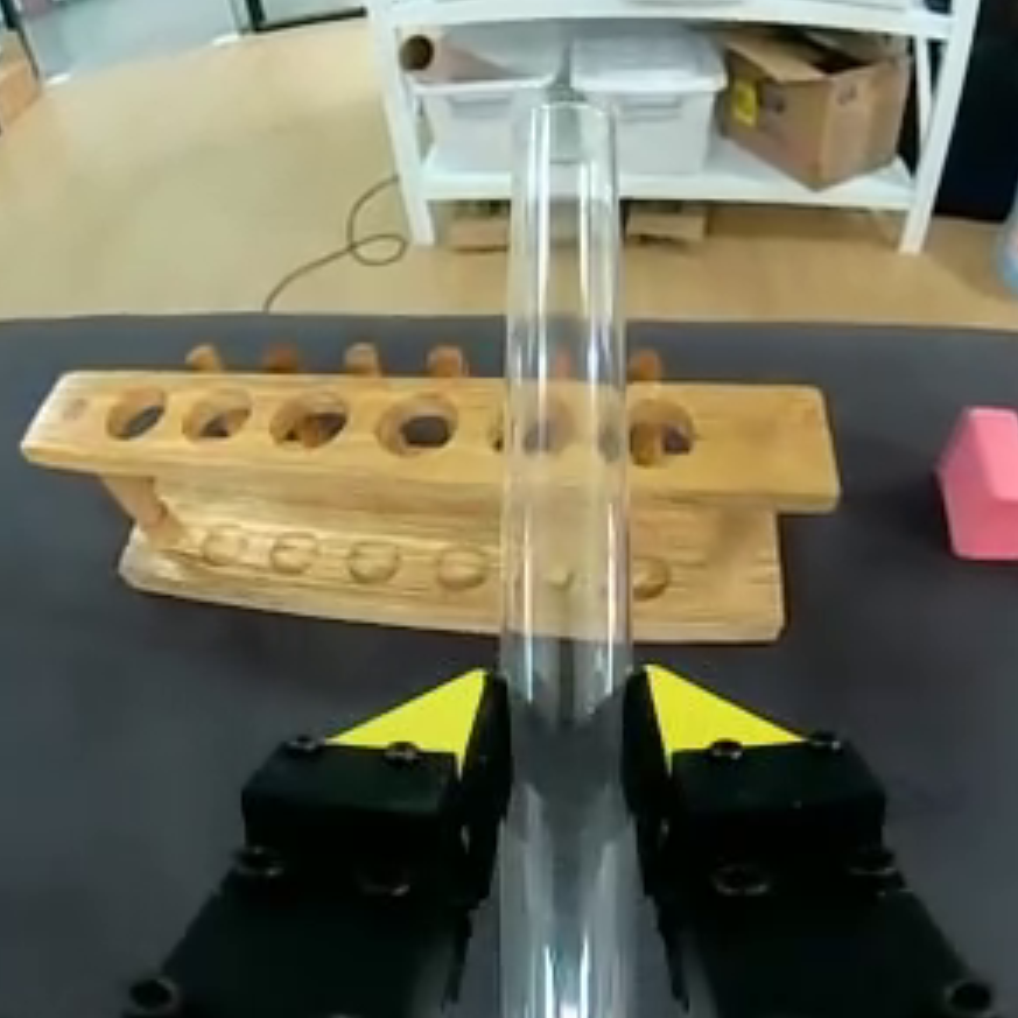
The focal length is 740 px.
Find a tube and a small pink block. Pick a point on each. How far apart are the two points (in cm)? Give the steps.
Tube: at (568, 627), depth ≈ 9.9 cm
Small pink block: at (1002, 519), depth ≈ 22.8 cm
Offset in the image plane ≈ 14.8 cm
Depth offset = 22.8 - 9.9 = 12.9 cm
Straight-line distance = sqrt(offset in the image plane^2 + depth offset^2) = sqrt(14.8^2 + 12.9^2) = 19.6 cm
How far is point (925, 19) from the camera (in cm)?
116.2
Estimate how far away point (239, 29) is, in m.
2.920
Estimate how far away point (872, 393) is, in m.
0.302
